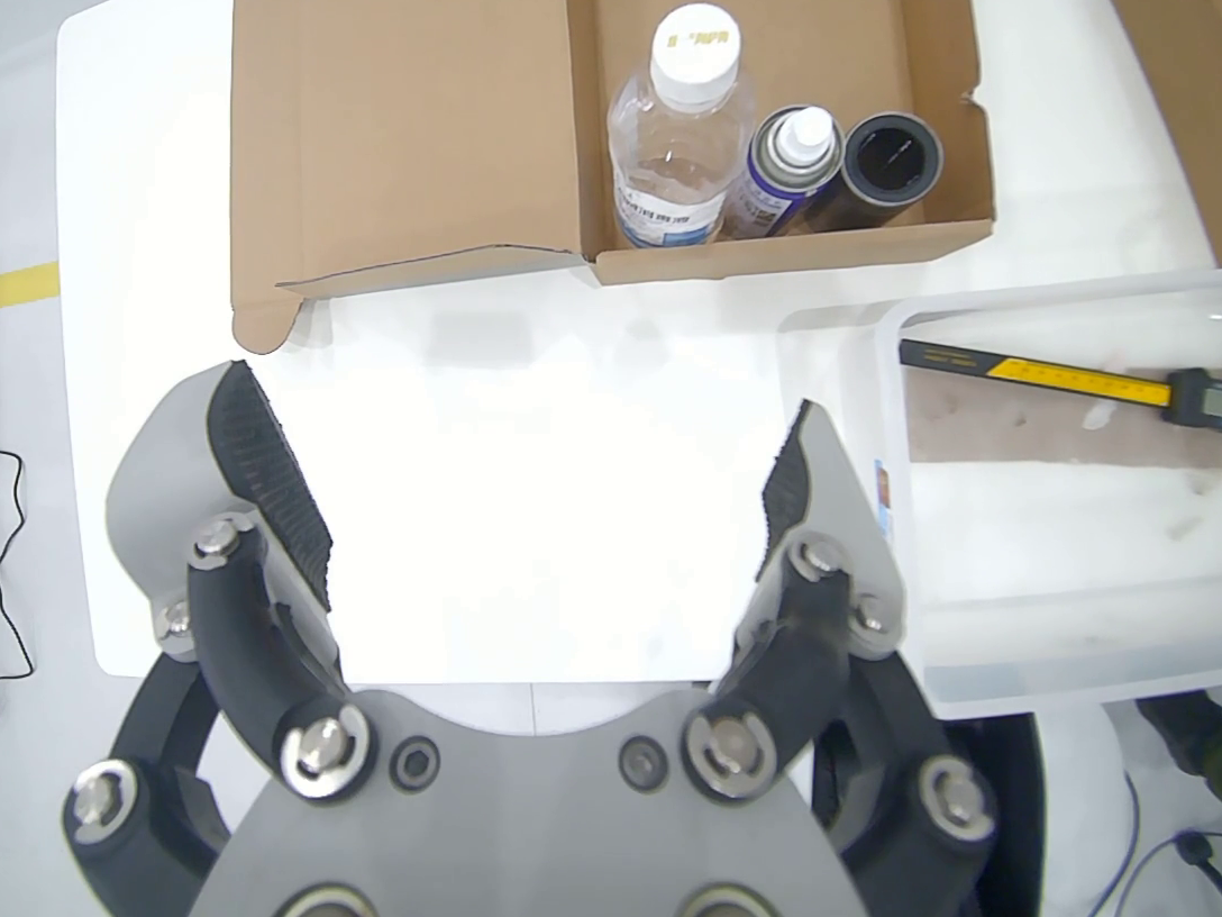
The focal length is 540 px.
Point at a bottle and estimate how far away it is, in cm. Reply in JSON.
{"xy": [683, 118], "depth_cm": 20.7}
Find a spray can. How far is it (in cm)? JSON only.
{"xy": [793, 159], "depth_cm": 24.8}
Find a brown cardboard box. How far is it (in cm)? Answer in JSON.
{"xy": [438, 23], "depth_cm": 34.1}
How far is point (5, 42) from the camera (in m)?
1.456
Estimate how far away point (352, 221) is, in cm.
36.4
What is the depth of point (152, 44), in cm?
43.8
